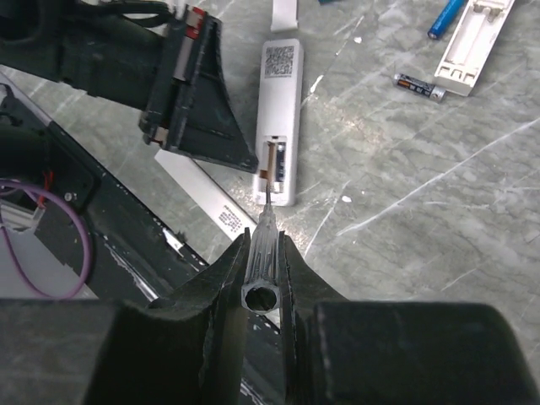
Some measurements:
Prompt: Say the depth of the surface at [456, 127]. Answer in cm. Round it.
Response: Maybe 27 cm.

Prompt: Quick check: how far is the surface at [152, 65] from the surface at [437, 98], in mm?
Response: roughly 218 mm

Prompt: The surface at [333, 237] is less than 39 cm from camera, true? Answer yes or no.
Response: Yes.

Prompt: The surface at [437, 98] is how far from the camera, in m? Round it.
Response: I'd say 0.27 m.

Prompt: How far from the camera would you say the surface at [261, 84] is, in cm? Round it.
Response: Estimated at 30 cm.

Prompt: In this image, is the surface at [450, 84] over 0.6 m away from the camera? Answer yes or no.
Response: No.

